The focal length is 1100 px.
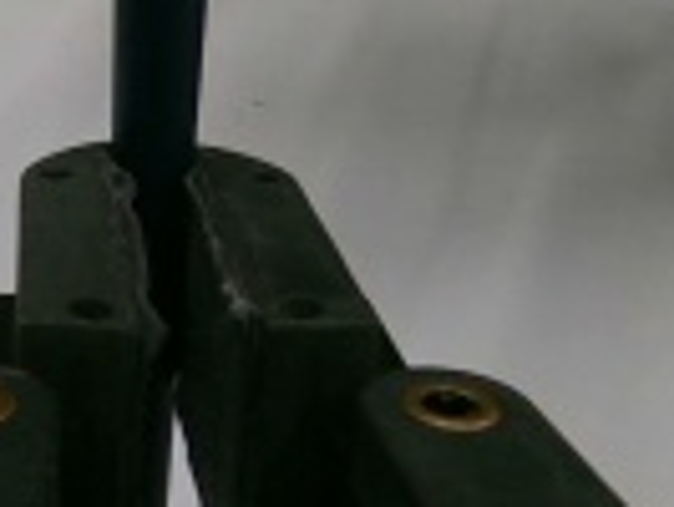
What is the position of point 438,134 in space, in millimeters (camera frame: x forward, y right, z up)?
(298, 25, 31)

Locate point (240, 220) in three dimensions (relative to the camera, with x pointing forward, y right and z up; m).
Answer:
(0.090, -0.008, 0.003)

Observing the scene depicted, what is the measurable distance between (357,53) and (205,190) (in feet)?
0.747

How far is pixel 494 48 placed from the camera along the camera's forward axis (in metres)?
0.335

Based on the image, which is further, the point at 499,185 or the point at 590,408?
the point at 499,185

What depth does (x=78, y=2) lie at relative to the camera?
0.296 m

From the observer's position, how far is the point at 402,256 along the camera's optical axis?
26.1 cm

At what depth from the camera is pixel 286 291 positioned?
0.082m

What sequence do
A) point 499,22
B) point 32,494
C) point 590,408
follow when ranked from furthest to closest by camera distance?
point 499,22 → point 590,408 → point 32,494

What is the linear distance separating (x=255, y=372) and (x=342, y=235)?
0.598 ft

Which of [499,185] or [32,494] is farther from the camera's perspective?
[499,185]

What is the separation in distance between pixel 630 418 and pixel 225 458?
7.02 inches

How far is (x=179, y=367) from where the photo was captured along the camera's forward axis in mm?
98

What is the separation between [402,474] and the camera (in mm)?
70

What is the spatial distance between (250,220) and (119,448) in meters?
0.023

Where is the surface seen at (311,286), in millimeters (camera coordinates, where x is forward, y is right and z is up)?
(83, -2, -2)

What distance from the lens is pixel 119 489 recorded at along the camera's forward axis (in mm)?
79

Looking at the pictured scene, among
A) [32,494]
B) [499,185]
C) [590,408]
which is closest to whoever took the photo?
[32,494]

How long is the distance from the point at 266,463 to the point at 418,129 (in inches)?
8.78

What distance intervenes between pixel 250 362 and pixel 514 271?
196mm

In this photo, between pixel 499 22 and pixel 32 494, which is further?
pixel 499 22

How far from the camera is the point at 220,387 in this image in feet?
0.280

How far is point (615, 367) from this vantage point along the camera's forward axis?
0.255 meters
